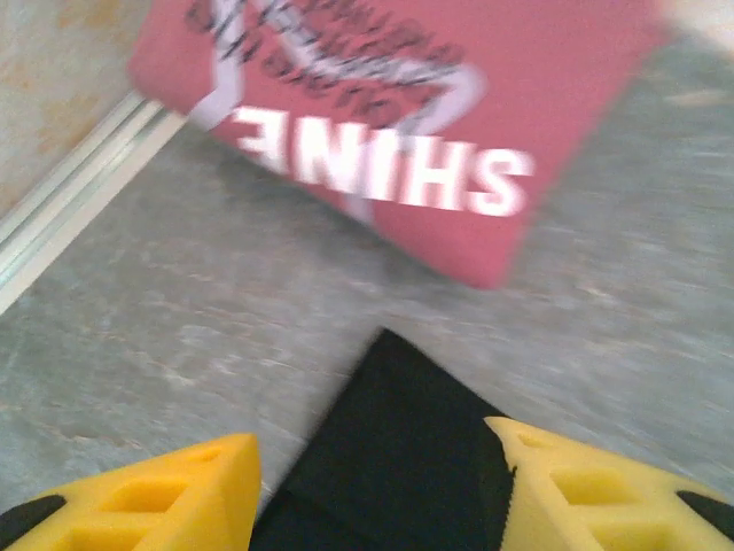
Check if the point at [313, 501] is closer to camera than the point at [228, 201].
yes
Where along the depth axis is the point at [319, 395], counting from the camera (m)? No need to be exact. Reply in plain English.
Looks like 0.27 metres.
Tell me the distance from the camera to the point at [149, 284]. [m] No need to be exact. Reply in plain English.
0.29 metres from the camera.
dist the point at [228, 201] to the point at [708, 214] (m)? No need to be exact. Reply in plain English.
That's roughly 0.33 metres.
From the camera, how far is the point at [478, 355] (m)? No need to be exact. Reply in plain English.
That's 0.28 metres.
Checking: how far is the point at [708, 214] from my camera right now (m)? No need to be exact. Reply in plain English.
0.30 metres.
Quick one: depth of the point at [272, 505] (m)? No need to be exact. Reply in plain English.
0.26 metres.
